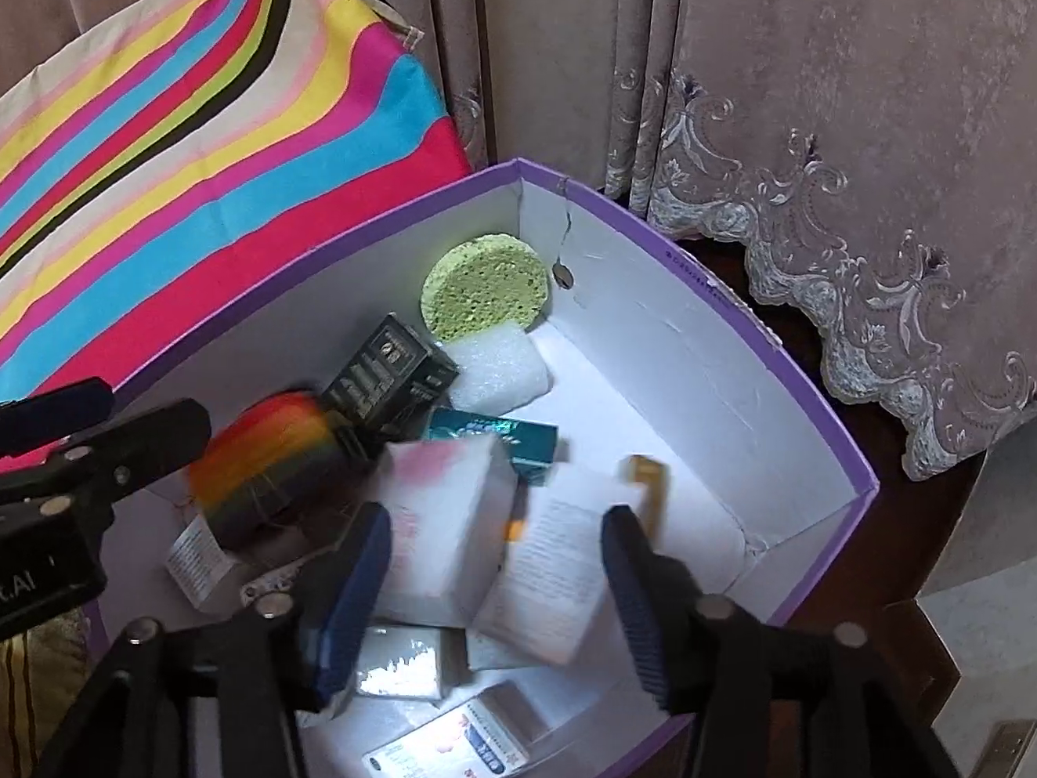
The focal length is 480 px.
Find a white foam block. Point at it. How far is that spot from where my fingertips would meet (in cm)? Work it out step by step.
Where the fingertips would meet: pixel (501, 522), depth ~ 12.9 cm
White foam block: pixel (503, 370), depth ~ 28.1 cm
Ahead = object depth - fingertip depth = 28.1 - 12.9 = 15.2 cm
Right of the fingertips ~ 0.2 cm
Down from the fingertips ~ -4.8 cm
Distance = sqrt(ahead**2 + right**2 + down**2) = sqrt(15.2**2 + 0.2**2 + (-4.8)**2) = 15.9 cm
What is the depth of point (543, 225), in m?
0.266
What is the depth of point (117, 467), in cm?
9.0
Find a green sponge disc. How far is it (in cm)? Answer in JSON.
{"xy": [487, 284], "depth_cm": 27.7}
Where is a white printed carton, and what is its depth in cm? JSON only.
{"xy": [554, 566], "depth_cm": 22.2}
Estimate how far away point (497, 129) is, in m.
0.759
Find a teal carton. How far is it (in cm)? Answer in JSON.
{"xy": [499, 440], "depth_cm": 23.4}
